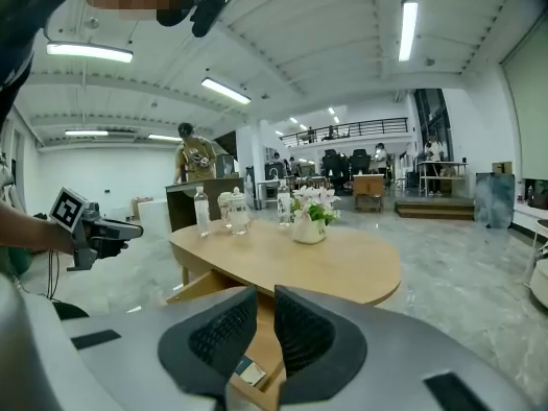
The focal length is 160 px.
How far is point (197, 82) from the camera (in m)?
2.530
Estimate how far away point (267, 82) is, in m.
2.813
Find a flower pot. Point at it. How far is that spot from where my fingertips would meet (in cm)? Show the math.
Where the fingertips would meet: at (256, 284), depth ≈ 10.7 cm
Flower pot: at (308, 231), depth ≈ 51.6 cm
Forward = object depth − fingertip depth = 51.6 − 10.7 = 40.9 cm
Right of the fingertips ≈ 15.0 cm
Down from the fingertips ≈ 1.6 cm
Distance = √(forward² + right² + down²) = √(40.9² + 15.0² + 1.6²) = 43.6 cm
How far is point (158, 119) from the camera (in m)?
3.678
